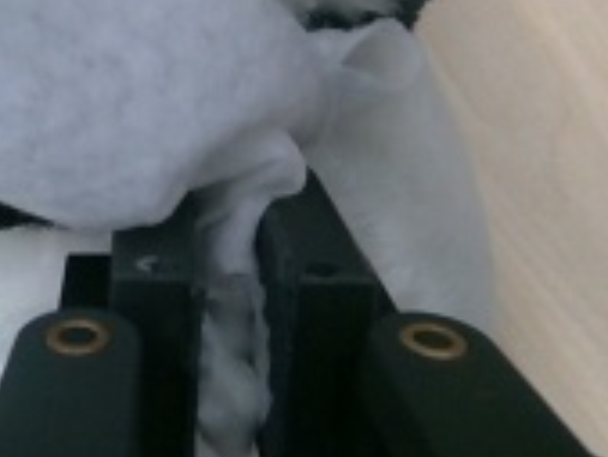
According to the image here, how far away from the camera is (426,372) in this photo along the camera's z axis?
7.0 centimetres

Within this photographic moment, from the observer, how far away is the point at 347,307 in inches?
3.03

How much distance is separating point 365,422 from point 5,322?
2.10 inches

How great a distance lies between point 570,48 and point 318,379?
197mm

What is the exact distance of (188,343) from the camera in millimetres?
77

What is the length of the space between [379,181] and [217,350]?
4.5 cm

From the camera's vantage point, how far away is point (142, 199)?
83 mm

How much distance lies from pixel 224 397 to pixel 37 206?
0.096 ft

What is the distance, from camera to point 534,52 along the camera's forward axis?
9.69 inches

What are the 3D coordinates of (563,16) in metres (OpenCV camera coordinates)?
(0.075, -0.064, 0.250)

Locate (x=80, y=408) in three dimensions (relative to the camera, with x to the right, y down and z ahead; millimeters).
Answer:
(-17, 14, 60)

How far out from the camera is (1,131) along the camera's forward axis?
8.3cm

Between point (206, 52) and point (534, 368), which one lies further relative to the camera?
point (534, 368)

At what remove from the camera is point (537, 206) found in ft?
0.76

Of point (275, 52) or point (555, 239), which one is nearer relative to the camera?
point (275, 52)

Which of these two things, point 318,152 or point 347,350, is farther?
point 318,152

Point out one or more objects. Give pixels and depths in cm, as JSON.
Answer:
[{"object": "white wipe", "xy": [70, 66], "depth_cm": 8.6}]

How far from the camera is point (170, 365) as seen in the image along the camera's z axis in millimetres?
77
